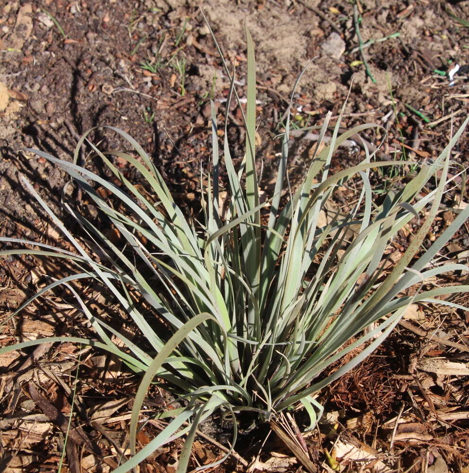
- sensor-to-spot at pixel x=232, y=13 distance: 1084 mm
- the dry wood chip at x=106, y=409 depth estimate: 723 mm
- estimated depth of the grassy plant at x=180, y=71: 1009 mm
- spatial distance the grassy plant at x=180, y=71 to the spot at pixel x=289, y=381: 528 mm
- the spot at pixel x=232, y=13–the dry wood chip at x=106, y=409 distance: 663 mm
